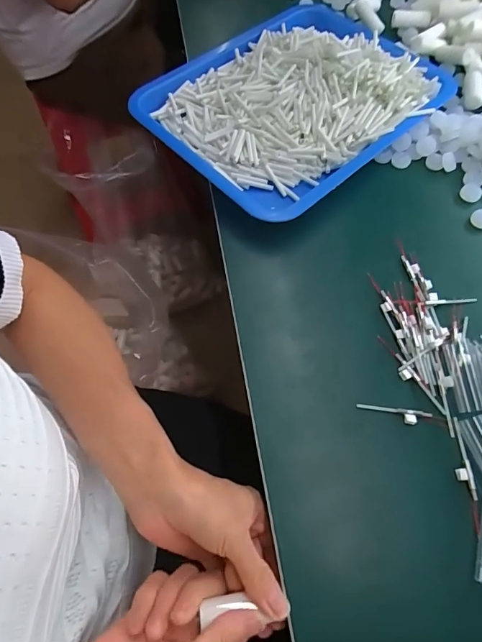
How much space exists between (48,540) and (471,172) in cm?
51.4

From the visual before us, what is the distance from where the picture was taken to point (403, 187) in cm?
43.8

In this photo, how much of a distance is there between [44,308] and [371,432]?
0.961ft

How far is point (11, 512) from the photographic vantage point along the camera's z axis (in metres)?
0.219

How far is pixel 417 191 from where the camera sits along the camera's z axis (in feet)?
1.424

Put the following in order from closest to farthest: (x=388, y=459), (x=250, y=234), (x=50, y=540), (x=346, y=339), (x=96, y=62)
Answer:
(x=50, y=540), (x=388, y=459), (x=346, y=339), (x=250, y=234), (x=96, y=62)

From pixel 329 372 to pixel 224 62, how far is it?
42.2 centimetres

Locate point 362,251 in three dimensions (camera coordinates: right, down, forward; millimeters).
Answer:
(123, -70, 395)

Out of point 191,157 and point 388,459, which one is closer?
point 388,459

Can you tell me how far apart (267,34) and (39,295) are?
438 millimetres

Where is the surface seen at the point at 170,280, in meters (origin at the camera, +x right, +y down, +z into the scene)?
(-0.191, -0.112, 1.075)

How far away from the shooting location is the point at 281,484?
0.327 meters

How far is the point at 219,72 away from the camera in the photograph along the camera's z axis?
485mm

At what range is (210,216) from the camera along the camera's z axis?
3.729 feet

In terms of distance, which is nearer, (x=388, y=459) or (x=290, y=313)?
(x=388, y=459)

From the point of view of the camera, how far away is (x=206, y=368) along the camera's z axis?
3.402 feet

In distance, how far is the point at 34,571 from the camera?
8.98 inches

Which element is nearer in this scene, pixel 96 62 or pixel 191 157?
pixel 191 157

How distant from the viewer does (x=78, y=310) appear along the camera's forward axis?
0.355 m

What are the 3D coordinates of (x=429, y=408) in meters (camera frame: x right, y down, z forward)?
(0.156, 0.071, 0.331)

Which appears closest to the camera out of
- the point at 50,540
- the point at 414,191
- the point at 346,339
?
the point at 50,540

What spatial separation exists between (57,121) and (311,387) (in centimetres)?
89.6

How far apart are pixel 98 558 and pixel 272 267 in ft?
0.914
